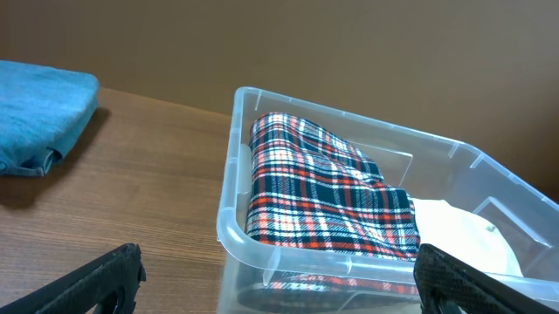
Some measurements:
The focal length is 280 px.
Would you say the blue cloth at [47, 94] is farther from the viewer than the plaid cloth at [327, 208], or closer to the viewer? farther
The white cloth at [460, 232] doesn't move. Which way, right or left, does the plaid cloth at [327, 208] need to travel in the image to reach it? right
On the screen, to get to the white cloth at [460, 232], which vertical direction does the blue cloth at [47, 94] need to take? down
